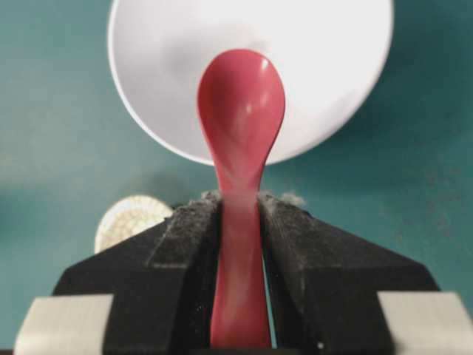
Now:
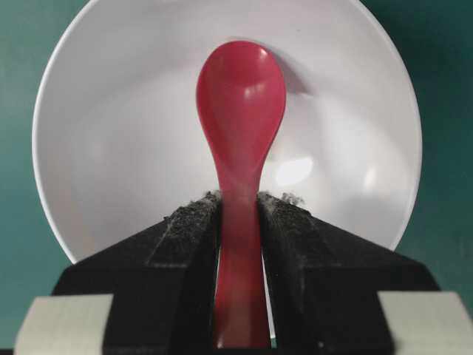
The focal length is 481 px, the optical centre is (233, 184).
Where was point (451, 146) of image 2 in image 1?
[433, 41]
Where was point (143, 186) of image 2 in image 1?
[189, 93]
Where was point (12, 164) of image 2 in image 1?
[84, 111]
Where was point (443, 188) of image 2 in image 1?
[432, 75]
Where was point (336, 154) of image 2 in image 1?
[340, 47]
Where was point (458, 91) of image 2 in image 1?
[432, 0]
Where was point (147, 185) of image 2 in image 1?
[192, 93]
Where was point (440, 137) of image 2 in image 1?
[424, 36]
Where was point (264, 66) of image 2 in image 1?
moved
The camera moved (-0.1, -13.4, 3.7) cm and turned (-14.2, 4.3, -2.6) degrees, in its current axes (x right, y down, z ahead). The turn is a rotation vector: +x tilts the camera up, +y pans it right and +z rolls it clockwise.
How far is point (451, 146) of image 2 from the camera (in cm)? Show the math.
In image 1: (433, 41)
Lens distortion: small
Corrected for the turn = (433, 41) rotated by (14.2, -4.3, 2.6) degrees = (421, -86)
Parallax in y = -86 - 146 = -232 px
Pixels from centre = -86 - 184 = -270 px
Depth = (focal length × move down - pixels from centre × move ahead) / parallax = (481 × (-13.4) - (-270) × 3.7) / (-232) = (-6445.4 - (-999)) / (-232) = -5446.4 / (-232) = 23.5 cm
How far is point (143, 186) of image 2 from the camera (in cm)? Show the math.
In image 1: (189, 93)
Lens distortion: small
Corrected for the turn = (189, 93) rotated by (14.2, -4.3, 2.6) degrees = (154, -44)
Parallax in y = -44 - 186 = -230 px
Pixels from centre = -44 - 184 = -228 px
Depth = (focal length × move down - pixels from centre × move ahead) / parallax = (481 × (-13.4) - (-228) × 3.7) / (-230) = (-6445.4 - (-843.6)) / (-230) = -5601.8 / (-230) = 24.4 cm
